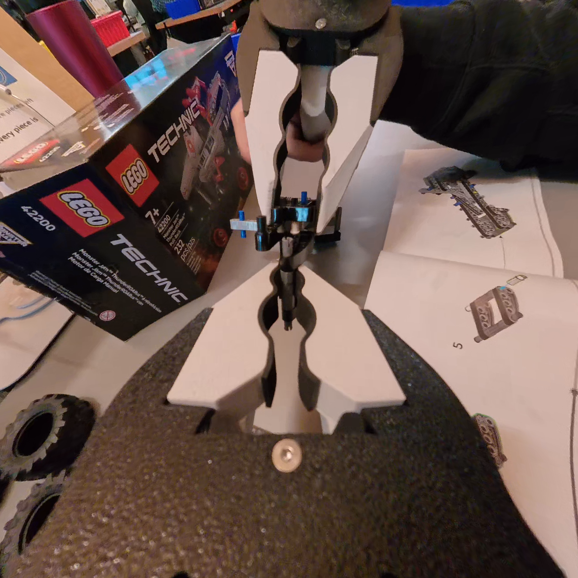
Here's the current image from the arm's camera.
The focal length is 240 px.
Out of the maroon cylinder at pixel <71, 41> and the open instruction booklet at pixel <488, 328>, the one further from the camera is the maroon cylinder.
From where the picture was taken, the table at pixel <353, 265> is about 23.1 cm away.
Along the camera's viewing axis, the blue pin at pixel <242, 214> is 14.8 cm out.
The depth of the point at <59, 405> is 18.4 cm.
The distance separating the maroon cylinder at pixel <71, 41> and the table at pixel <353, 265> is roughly 42.2 cm.
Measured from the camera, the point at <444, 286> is 17.6 cm away.
